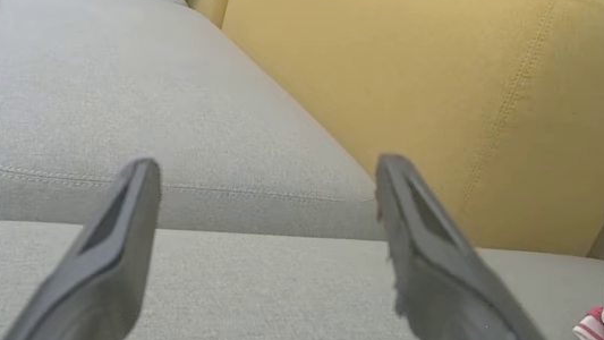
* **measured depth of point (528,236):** 79.2cm
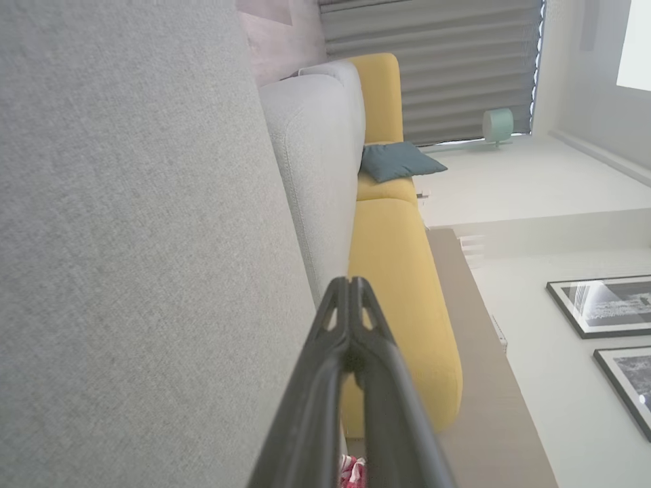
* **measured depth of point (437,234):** 200.2cm
